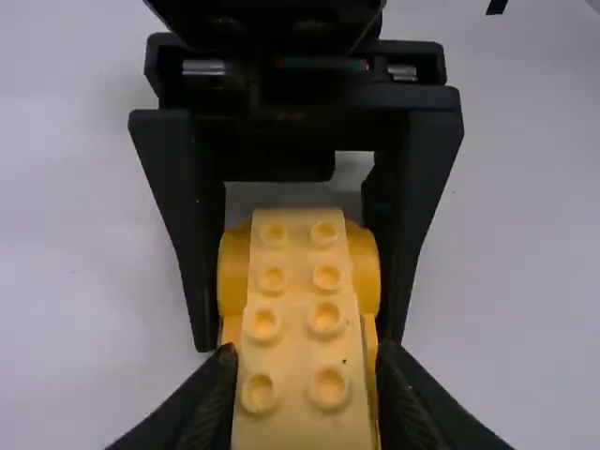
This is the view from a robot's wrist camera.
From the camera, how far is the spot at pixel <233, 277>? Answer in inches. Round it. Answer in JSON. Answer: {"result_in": 5}
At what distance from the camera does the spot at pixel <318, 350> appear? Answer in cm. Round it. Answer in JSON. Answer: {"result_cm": 9}
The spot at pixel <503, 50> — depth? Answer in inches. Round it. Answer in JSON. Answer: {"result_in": 11}
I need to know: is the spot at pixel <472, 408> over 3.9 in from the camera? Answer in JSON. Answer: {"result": true}
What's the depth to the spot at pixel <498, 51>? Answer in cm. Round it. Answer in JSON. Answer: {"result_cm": 29}
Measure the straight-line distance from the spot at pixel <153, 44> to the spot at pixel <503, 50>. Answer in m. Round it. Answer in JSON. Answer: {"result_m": 0.29}
